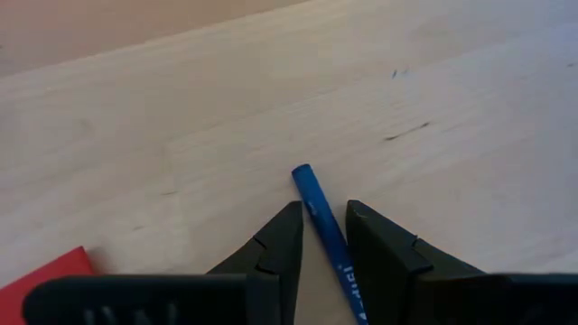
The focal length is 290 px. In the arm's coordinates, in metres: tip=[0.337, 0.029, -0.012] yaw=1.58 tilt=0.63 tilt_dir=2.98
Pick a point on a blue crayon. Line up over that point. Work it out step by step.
Blue crayon: at (321, 217)
Spot straight below the gripper: (318, 216)
Error right in the picture ≈ 0.000 m
Error up in the picture ≈ -0.001 m
Picture right, in the arm's axes = (cos(yaw), sin(yaw)) = (cos(1.58), sin(1.58)) = (-0.009, 1.000)
Picture up, in the arm's axes = (-sin(yaw), cos(yaw)) = (-1.000, -0.009)
Move = error right × picture right + error up × picture up = 0.000 × (-0.009, 1.000) + (-0.001) × (-1.000, -0.009) = (0.001, 0.000) m
Goal = tip + move = (0.337, 0.029) + (0.001, 0.000) = (0.338, 0.029) m
Length of the move = √(0.001² + 0.000²) = 0.001 m
Lined up to begin with (within 0.02 m)? 0.001 < 0.02, so yes
